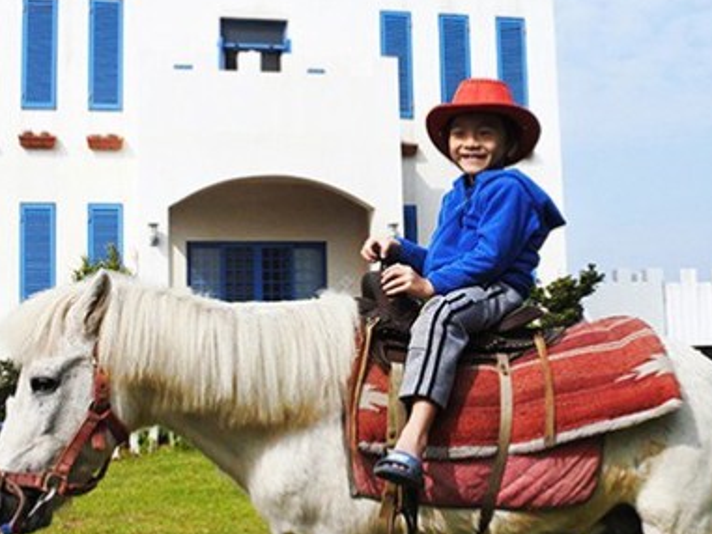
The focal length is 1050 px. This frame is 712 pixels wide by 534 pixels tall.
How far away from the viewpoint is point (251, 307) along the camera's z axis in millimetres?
3202

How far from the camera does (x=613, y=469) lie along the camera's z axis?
3034 millimetres

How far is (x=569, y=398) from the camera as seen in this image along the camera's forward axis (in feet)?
9.92

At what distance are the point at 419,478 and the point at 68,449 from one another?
0.98 meters

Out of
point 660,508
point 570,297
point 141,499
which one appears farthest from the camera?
point 570,297

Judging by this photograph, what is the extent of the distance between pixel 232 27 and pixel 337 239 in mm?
4044

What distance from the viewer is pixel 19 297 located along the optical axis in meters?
16.1

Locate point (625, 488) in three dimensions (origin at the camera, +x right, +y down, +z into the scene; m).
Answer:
(0.80, 0.66, 3.05)

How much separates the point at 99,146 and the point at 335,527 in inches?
564

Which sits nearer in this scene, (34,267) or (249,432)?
(249,432)

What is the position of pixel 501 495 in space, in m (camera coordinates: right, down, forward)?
(0.42, 0.67, 3.00)

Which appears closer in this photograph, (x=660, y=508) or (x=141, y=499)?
(x=660, y=508)

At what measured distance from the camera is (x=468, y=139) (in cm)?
331

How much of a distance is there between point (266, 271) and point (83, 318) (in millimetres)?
13401

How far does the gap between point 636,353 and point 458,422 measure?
0.58 m

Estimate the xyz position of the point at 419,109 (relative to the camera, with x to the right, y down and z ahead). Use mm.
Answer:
(1066, -2622, 17471)

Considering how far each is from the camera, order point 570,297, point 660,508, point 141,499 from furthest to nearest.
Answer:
1. point 570,297
2. point 141,499
3. point 660,508

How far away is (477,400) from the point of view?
9.97ft

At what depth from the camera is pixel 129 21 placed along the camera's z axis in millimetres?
17203

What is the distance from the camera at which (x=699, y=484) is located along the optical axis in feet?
9.79

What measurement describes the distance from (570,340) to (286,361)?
34.6 inches

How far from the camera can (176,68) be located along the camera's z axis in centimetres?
1533

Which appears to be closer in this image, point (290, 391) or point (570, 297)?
point (290, 391)
